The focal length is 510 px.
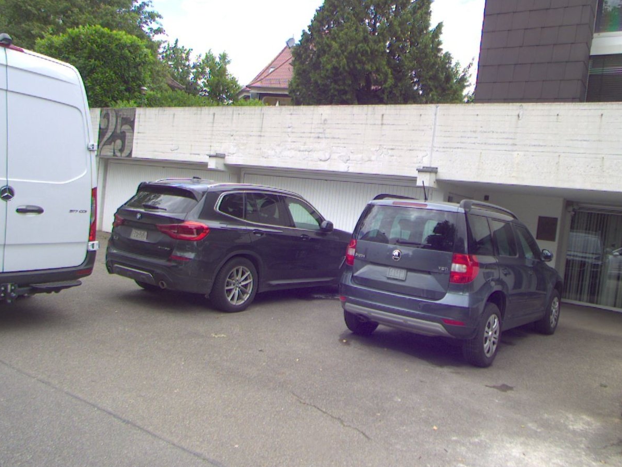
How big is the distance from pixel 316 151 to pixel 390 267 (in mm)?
5756

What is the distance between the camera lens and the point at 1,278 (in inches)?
194

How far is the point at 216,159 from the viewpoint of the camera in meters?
12.2

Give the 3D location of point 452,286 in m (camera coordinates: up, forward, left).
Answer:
(-0.50, 4.97, -1.40)

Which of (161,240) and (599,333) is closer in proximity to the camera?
(161,240)

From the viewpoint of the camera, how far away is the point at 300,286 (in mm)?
7945

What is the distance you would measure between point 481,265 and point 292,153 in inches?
271

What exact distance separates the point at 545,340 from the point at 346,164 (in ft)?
16.7

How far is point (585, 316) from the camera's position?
351 inches

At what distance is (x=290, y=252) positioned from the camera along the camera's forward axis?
7.43 metres

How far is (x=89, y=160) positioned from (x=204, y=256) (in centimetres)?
160

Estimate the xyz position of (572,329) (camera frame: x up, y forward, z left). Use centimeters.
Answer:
(-143, 760, -404)

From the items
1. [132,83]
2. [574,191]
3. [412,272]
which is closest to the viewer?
[412,272]

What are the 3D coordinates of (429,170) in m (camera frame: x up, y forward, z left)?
(1.07, 8.93, -2.10)

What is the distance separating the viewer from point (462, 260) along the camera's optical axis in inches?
198

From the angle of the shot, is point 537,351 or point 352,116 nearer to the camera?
point 537,351

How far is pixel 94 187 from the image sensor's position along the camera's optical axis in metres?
5.71

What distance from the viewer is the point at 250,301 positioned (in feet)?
23.0

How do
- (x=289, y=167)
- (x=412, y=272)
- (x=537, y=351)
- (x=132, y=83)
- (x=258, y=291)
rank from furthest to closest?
1. (x=132, y=83)
2. (x=289, y=167)
3. (x=258, y=291)
4. (x=537, y=351)
5. (x=412, y=272)

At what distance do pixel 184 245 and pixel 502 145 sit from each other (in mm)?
5437

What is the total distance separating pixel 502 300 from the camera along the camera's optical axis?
5481 millimetres

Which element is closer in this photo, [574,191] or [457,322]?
[457,322]

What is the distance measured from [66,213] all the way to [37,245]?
41 centimetres
